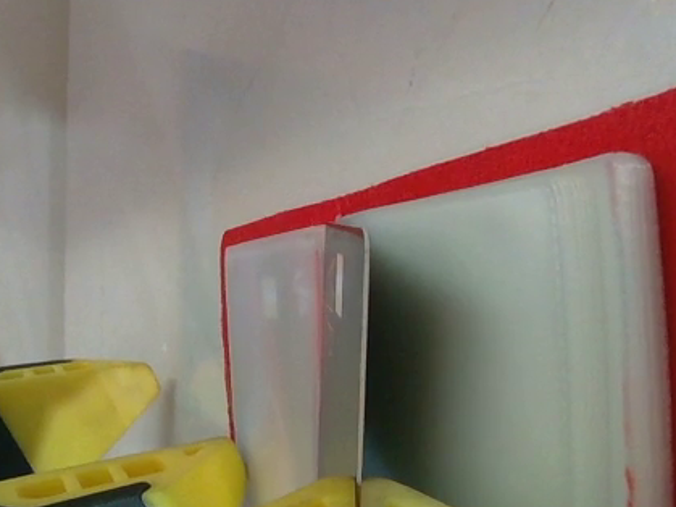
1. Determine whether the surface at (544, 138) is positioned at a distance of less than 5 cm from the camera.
nope
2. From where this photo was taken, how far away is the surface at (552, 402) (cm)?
around 8.0 cm
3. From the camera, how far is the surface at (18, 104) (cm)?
around 64.0 cm
